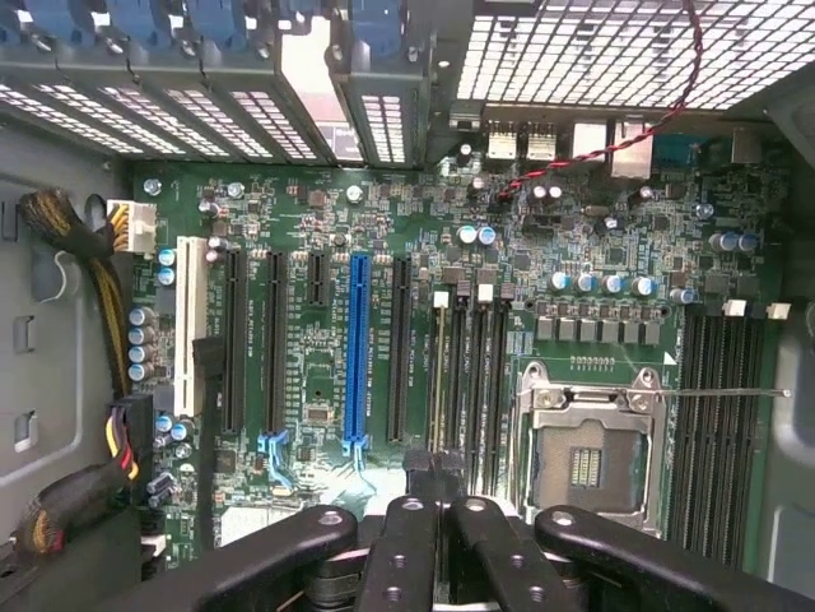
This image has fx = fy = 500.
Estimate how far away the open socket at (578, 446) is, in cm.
24.8
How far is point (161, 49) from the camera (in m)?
0.14
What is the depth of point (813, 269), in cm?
22.9
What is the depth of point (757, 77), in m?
0.17
